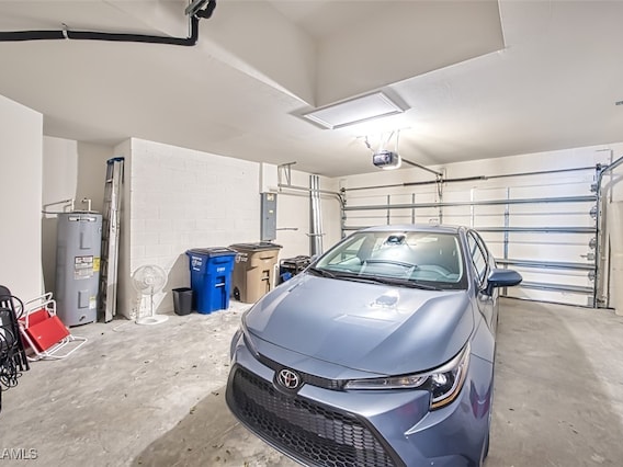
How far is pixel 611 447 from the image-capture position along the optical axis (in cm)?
172

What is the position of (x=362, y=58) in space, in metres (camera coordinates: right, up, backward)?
(0.44, 1.52, -2.48)

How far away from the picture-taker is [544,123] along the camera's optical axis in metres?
3.55

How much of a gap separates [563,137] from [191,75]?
5.03 meters

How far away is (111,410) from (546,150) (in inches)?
269

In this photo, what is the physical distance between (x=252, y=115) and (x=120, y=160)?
2370 millimetres

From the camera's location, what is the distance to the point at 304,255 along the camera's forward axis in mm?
6645

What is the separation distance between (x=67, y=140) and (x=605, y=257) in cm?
839

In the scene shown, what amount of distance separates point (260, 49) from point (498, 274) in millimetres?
2531

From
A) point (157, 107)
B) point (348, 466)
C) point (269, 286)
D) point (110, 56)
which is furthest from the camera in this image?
point (269, 286)

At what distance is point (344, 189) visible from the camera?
750 centimetres

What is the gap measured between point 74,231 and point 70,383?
203 cm

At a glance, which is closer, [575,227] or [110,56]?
[110,56]

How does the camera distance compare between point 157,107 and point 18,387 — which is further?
point 157,107

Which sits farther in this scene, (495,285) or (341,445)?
(495,285)

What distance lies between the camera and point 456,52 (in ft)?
6.83

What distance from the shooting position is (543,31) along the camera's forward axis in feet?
5.96

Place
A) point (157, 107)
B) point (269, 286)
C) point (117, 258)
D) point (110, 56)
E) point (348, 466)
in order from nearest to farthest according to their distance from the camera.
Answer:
point (348, 466) < point (110, 56) < point (157, 107) < point (117, 258) < point (269, 286)

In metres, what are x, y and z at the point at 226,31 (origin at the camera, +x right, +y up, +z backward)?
(-0.61, 1.44, -2.04)

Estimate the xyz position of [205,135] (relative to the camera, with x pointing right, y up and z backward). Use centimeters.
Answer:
(-144, 134, -389)

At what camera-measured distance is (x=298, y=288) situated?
6.50 feet

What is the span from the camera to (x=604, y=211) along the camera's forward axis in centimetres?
461

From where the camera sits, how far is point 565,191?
484 cm
